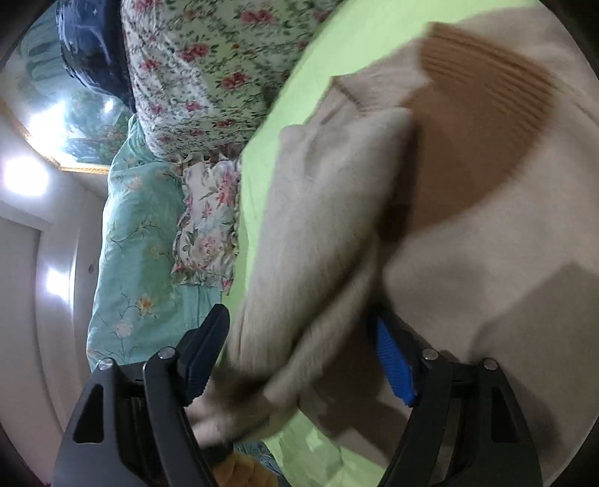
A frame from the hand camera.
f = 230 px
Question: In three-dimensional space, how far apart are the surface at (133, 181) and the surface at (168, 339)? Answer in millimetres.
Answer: about 534 mm

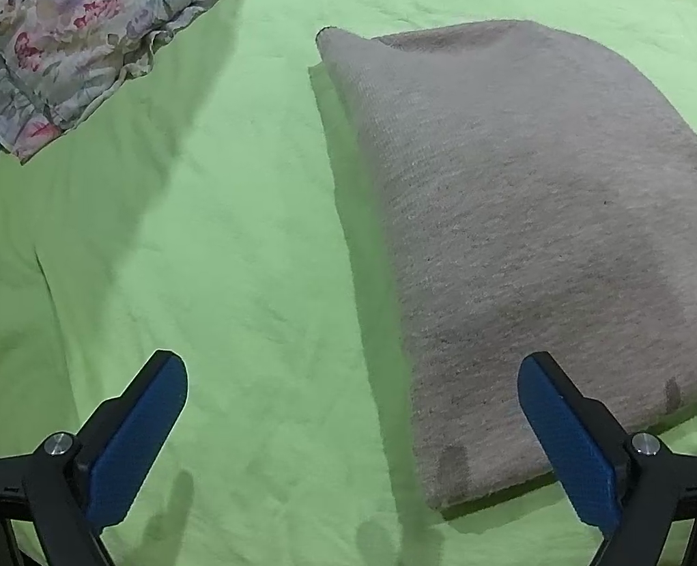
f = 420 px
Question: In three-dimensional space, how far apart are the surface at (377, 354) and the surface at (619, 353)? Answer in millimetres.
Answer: about 117 mm

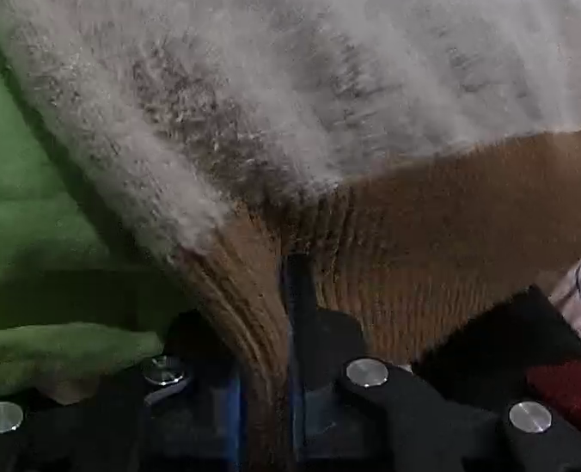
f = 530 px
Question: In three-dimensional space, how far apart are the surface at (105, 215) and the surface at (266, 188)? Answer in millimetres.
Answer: about 35 mm

